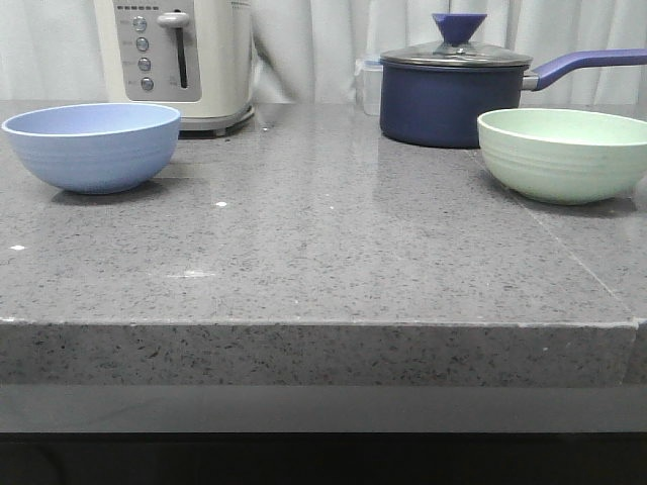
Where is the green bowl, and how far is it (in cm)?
(565, 157), 34.1 cm
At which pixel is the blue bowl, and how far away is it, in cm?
(79, 148), 35.6 cm
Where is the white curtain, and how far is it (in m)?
(303, 51), 0.838 m
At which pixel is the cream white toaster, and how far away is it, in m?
(193, 58), 0.544 m
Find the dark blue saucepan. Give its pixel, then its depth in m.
(438, 95), 0.525 m
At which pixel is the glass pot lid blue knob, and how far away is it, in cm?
(459, 28), 55.3 cm
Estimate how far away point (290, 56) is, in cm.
83.8
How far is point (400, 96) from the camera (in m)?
0.55
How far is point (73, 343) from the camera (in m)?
0.25
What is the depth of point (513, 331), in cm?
24.5
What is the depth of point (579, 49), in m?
0.83
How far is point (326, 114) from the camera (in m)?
0.83
